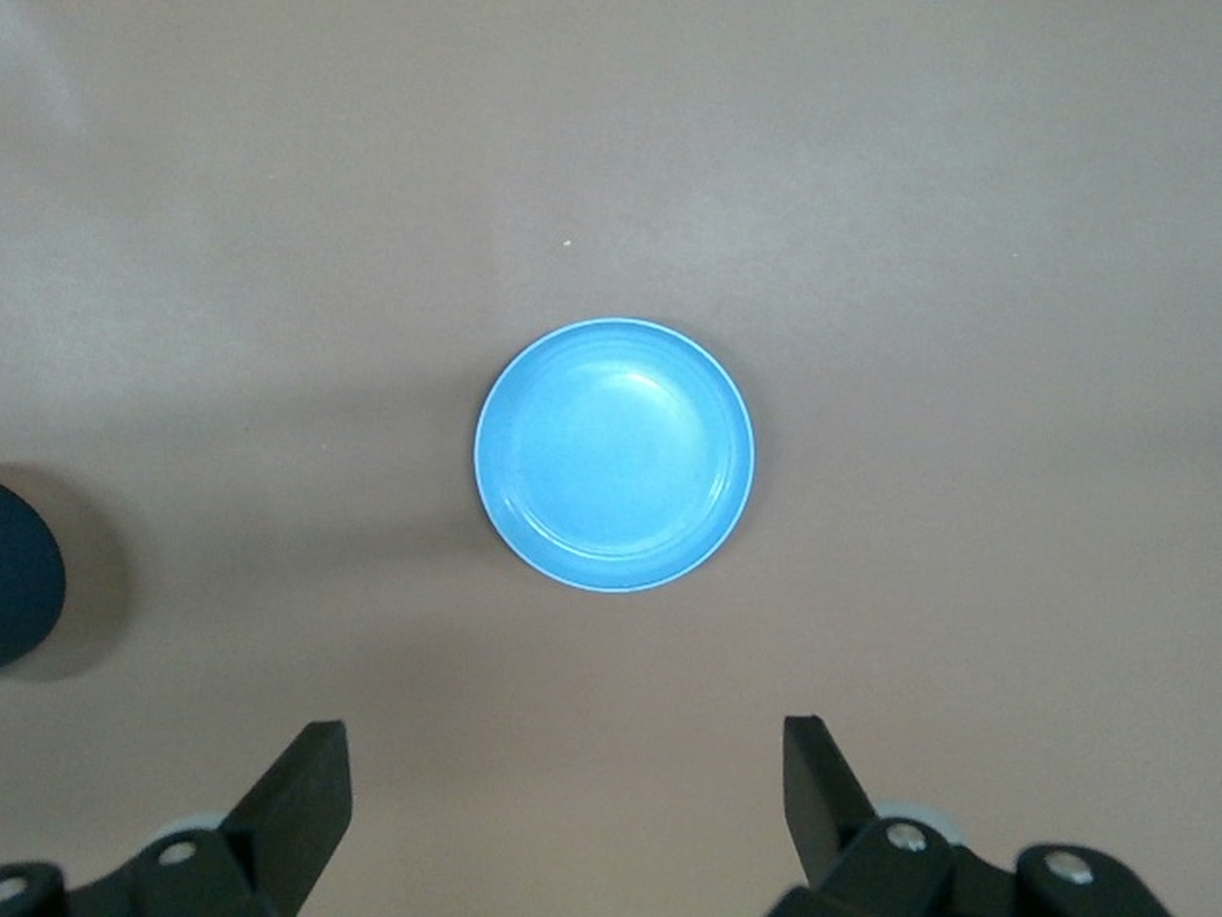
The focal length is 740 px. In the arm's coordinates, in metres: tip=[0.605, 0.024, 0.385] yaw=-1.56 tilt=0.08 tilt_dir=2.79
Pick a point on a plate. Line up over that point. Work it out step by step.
Plate: pixel (613, 434)
Where the gripper would land: (610, 445)
Gap right in the picture ~ 0.003 m
Gap up in the picture ~ 0.008 m
Picture right, in the arm's axes = (cos(yaw), sin(yaw)) = (cos(-1.56), sin(-1.56)) = (0.011, -1.000)
Picture up, in the arm's axes = (-sin(yaw), cos(yaw)) = (1.000, 0.011)
Move = gap right * picture right + gap up * picture up = 0.003 * (0.011, -1.000) + 0.008 * (1.000, 0.011) = (0.008, -0.003) m
Goal = tip + move = (0.605, 0.024) + (0.008, -0.003) = (0.613, 0.021) m
Distance to move = sqrt(0.008**2 + (-0.003)**2) = 0.009 m
Lined up to begin with (within 0.02 m)? 0.009 < 0.02, so yes
